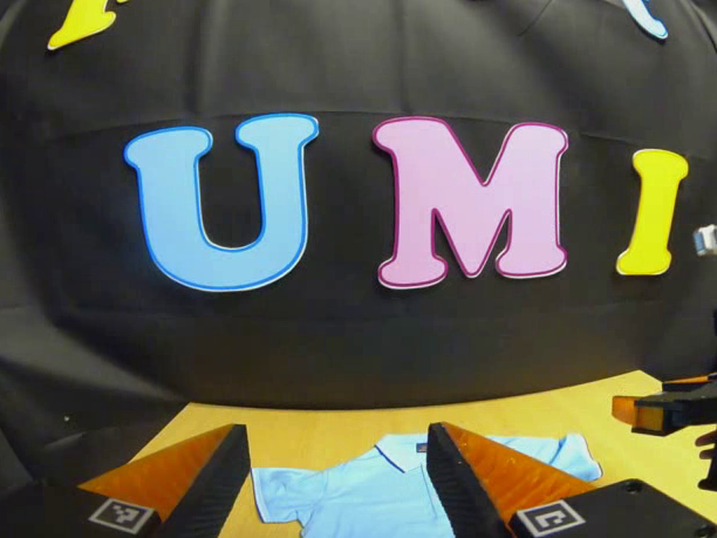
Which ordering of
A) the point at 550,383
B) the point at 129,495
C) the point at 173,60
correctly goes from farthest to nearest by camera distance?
1. the point at 550,383
2. the point at 173,60
3. the point at 129,495

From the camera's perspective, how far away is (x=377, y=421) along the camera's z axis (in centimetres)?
68.0

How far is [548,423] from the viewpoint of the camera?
59.0cm

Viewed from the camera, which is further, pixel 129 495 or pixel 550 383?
pixel 550 383

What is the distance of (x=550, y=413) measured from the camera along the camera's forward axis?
2.045ft

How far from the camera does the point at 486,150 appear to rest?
1.888ft

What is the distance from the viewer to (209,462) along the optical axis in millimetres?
108

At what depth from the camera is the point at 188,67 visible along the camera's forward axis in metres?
0.529

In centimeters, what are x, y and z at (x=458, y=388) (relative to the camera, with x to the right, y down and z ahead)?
(20.2, 27.2, 69.9)

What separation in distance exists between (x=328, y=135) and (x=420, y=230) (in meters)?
0.229

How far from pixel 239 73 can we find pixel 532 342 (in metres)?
0.776

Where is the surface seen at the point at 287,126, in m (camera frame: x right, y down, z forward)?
(-0.113, -0.262, 0.557)

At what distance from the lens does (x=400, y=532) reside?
1.261 ft

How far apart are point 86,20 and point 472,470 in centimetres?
100.1

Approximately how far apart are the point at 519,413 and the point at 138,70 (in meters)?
1.046

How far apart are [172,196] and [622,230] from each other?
840mm

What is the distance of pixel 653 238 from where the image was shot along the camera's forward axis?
61.1 cm

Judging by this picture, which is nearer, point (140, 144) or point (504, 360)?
point (140, 144)

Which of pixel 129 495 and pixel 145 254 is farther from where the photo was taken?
pixel 145 254

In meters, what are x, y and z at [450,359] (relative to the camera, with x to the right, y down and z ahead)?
(0.175, 0.194, 0.675)

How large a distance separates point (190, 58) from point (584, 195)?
77.6 cm

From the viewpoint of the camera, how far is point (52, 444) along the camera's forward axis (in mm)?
519

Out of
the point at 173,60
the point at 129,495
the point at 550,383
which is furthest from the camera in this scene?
the point at 550,383
